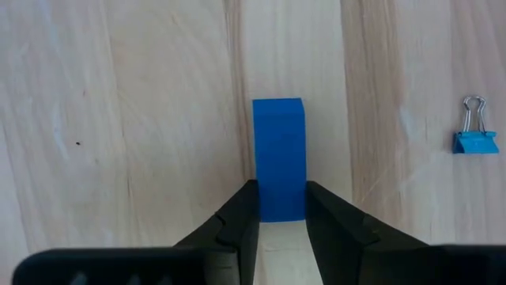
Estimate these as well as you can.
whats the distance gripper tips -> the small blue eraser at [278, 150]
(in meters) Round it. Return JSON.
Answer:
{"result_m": 0.03}
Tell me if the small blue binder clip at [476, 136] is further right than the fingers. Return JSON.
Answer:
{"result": true}
